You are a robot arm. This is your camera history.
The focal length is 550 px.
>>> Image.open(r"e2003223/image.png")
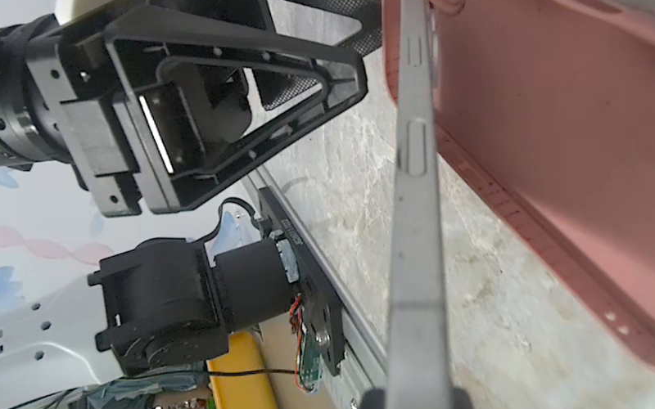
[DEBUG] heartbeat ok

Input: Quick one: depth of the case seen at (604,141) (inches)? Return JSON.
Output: {"answer_in": 5.1}
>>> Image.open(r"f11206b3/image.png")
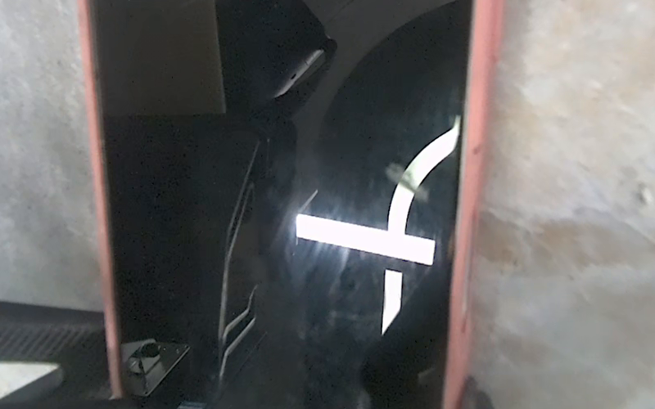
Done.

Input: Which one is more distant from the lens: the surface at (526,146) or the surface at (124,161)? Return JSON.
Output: {"answer": "surface at (124,161)"}
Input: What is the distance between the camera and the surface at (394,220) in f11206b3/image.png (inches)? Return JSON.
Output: {"answer_in": 3.8}
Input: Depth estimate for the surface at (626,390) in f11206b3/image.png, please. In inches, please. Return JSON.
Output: {"answer_in": 3.5}
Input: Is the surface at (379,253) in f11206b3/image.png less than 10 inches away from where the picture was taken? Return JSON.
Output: {"answer": true}
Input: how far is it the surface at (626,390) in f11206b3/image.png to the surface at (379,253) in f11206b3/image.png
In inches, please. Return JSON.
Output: {"answer_in": 1.8}
